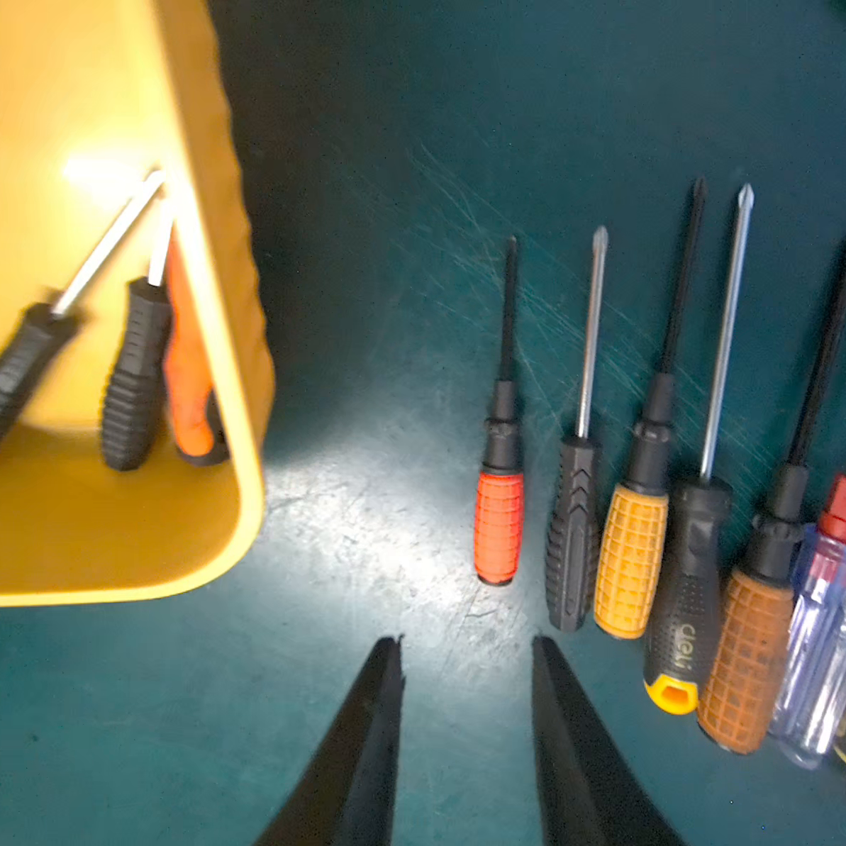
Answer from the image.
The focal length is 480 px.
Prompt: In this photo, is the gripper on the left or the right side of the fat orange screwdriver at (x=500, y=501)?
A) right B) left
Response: B) left

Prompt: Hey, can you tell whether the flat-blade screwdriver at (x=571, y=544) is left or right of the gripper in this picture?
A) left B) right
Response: B) right

